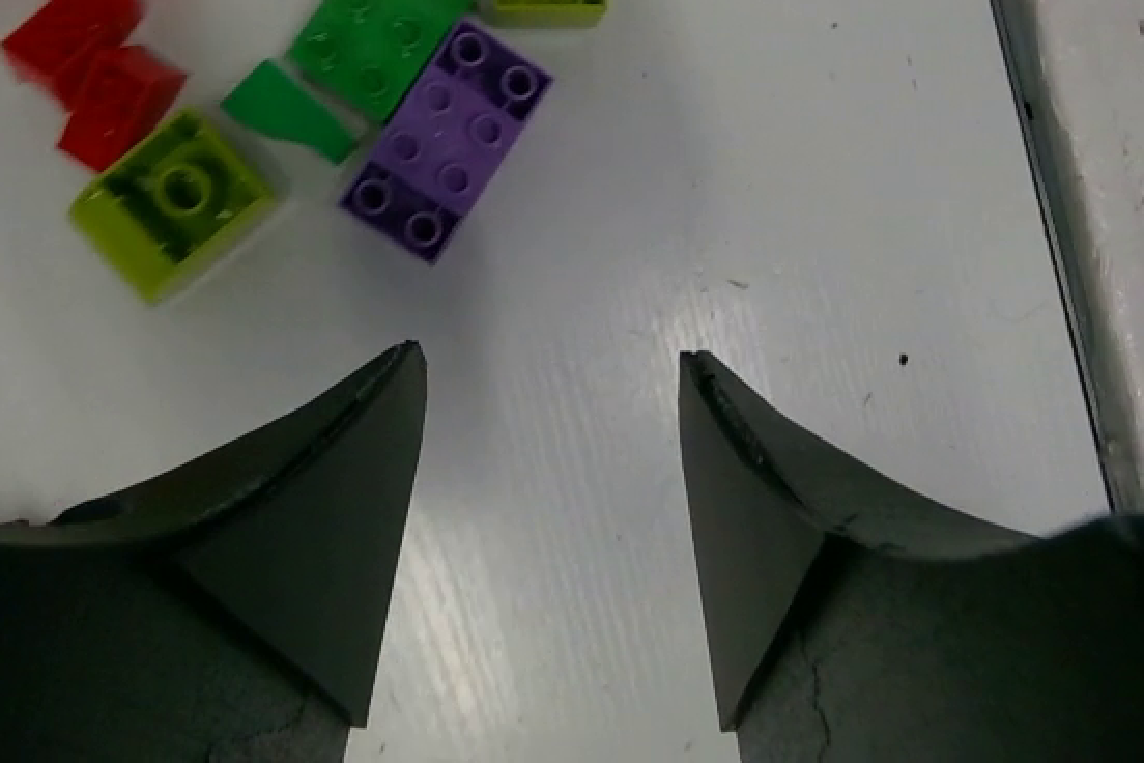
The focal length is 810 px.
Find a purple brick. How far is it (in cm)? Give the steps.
Pixel: (380, 198)
Opposite edges: (355, 183), (448, 242)
Span in pixels = sqrt((448 - 355)^2 + (242 - 183)^2) = 110 px
Real span ≈ 2.9 cm
Depth = focal length * real span / span in pixels = 810 * 2.9 / 110 = 21.4 cm
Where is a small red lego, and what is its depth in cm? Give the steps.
Pixel: (131, 88)
Opposite edges: (83, 160), (151, 53)
Span in pixels = sqrt((151 - 83)^2 + (160 - 53)^2) = 127 px
Real span ≈ 3.4 cm
Depth = focal length * real span / span in pixels = 810 * 3.4 / 127 = 21.7 cm
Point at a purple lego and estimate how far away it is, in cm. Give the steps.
Pixel: (448, 139)
Opposite edges: (416, 188), (478, 90)
Span in pixels = sqrt((478 - 416)^2 + (188 - 90)^2) = 116 px
Real span ≈ 3.2 cm
Depth = focal length * real span / span in pixels = 810 * 3.2 / 116 = 22.3 cm
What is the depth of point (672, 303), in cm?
25.3
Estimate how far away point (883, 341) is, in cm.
26.4
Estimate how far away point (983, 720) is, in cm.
4.6
